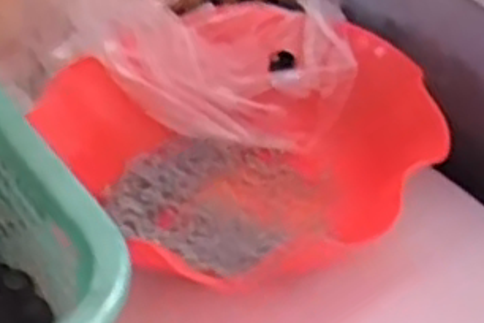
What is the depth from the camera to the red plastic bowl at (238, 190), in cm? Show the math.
Edge pixels: (98, 201), (419, 67)
Physical size across the view ≈ 20.1 cm
Size in the image = sqrt((419 - 98)^2 + (201 - 67)^2) = 348 px
Focal length ≈ 940 px
Distance = focal length * physical size / size in the image = 940 * 20.1 / 348 = 54.3 cm
